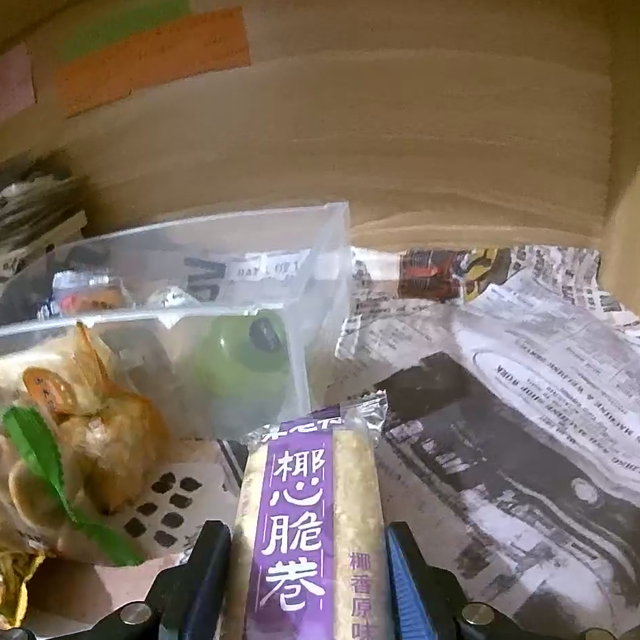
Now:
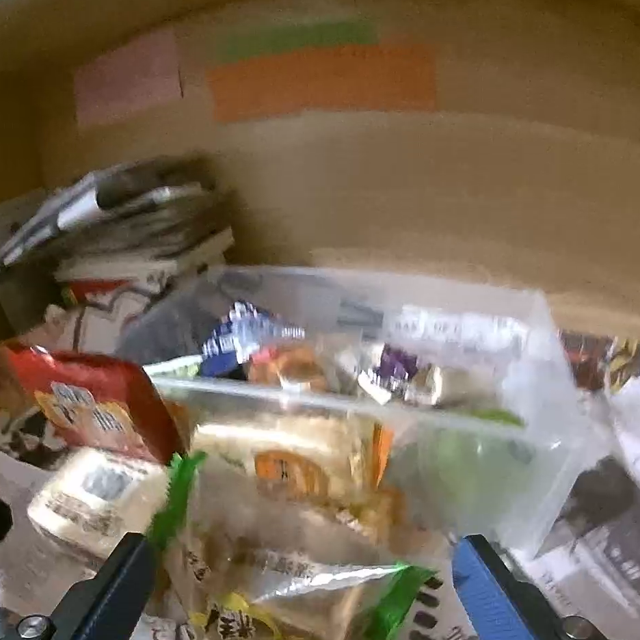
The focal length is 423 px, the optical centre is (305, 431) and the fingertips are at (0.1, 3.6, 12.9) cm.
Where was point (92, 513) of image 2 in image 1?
out of view
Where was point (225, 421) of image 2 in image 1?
[6, 356]
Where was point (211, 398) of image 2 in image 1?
[1, 340]
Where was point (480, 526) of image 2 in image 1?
[251, 429]
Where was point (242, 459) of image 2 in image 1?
[17, 386]
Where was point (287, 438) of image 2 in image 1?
[35, 356]
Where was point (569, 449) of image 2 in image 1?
[315, 328]
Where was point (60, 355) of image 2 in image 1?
out of view
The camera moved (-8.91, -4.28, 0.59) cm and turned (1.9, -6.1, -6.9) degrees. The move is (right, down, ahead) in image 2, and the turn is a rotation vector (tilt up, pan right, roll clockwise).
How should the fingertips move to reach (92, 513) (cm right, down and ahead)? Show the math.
Same point in image 1: out of view, so can't triangulate
Depth ≈ 17.2 cm
Right of the camera ≈ -9.7 cm
Down from the camera ≈ 3.7 cm
From the fingertips = (right, down, depth) - fingertips = (-9.7, 3.7, 17.2) - (0.1, 3.6, 12.9) = (-9.8, 0.1, 4.3) cm
Is that point where the fingertips would close? no
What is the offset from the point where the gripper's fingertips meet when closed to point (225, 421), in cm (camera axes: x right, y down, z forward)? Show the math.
Same point in image 1: (6, 356)
Lens distortion: too large to triangulate
Depth ≈ 17.5 cm
Right of the camera = (x - centre x) · depth / focal length = (225 - 305) · 17.5 / 423 = -3.3 cm
Down from the camera = (y - centre y) · depth / focal length = (421 - 431) · 17.5 / 423 = -0.4 cm
From the fingertips = (right, down, depth) - fingertips = (-3.3, -0.4, 17.5) - (0.1, 3.6, 12.9) = (-3.4, -4.0, 4.6) cm
Is that point where the fingertips would close? no
